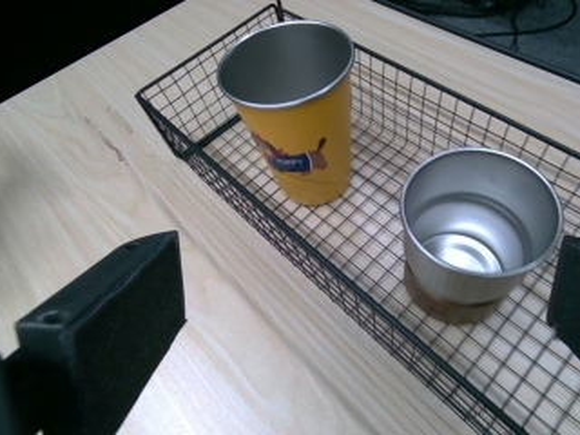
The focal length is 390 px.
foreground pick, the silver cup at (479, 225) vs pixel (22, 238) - the silver cup at (479, 225)
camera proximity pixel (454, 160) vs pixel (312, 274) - pixel (454, 160)
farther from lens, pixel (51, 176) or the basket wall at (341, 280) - pixel (51, 176)
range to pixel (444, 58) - 38 cm
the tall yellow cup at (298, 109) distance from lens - 22 cm
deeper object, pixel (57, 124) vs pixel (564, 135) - pixel (57, 124)
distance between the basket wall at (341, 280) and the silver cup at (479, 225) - 12 cm
